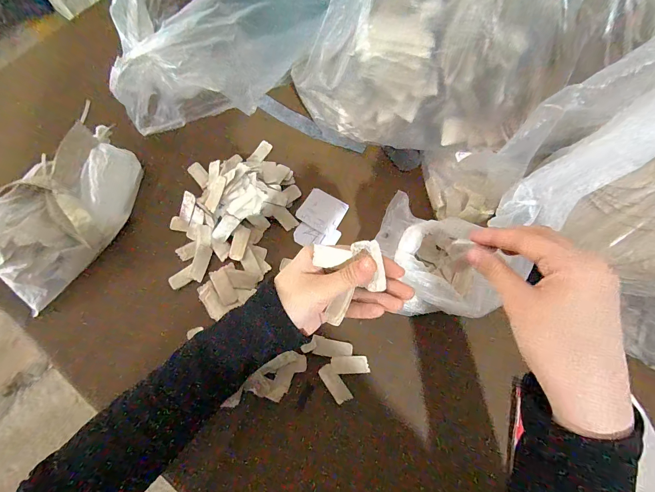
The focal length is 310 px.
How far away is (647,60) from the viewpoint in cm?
20.8

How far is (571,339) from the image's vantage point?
18.6cm

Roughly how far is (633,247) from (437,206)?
0.599 feet

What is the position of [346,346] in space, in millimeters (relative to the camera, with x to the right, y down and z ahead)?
(22, 112, 350)

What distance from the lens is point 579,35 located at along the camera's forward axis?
0.260m

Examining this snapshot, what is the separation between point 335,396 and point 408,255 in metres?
0.168

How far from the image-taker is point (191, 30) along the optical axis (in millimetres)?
290

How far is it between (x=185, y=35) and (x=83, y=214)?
21.9 centimetres

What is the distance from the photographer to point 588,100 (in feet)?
0.777

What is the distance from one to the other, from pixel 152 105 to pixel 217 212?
0.175m

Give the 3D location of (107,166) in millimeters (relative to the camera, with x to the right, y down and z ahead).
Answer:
(-254, -91, 363)

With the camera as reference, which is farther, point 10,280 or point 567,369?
point 10,280

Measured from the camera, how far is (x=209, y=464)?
12.22 inches

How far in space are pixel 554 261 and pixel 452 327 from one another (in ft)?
0.560

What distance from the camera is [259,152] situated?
1.379 ft

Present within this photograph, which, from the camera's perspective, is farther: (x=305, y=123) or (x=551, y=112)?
(x=305, y=123)

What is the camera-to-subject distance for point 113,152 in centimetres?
37.0

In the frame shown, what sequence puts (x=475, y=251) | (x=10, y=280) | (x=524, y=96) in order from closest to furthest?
(x=475, y=251)
(x=524, y=96)
(x=10, y=280)

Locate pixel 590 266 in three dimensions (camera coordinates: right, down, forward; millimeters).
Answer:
(160, 13, 191)

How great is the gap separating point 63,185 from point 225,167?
18.5 cm

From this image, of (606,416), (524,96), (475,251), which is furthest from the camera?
(524,96)

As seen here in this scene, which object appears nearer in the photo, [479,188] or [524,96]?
[524,96]

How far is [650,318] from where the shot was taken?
0.301m
